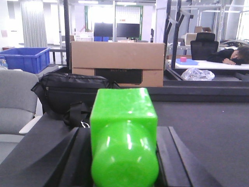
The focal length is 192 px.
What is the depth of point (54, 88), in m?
0.75
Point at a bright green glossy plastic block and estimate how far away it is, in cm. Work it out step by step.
Pixel: (123, 111)
Edges: (90, 138), (156, 137)
Span in pixels = √((156 − 90)² + (138 − 137)²) = 66 px
True span ≈ 2.9 cm
Distance = focal length × true span / span in pixels = 192 × 2.9 / 66 = 8.4 cm
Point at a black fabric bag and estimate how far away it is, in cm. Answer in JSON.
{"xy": [74, 91], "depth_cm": 74.8}
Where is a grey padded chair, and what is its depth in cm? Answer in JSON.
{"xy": [14, 93], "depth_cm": 125.6}
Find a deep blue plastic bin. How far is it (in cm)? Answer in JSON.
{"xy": [24, 62], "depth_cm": 164.6}
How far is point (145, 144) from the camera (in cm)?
7.8
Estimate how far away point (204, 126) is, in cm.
73.4
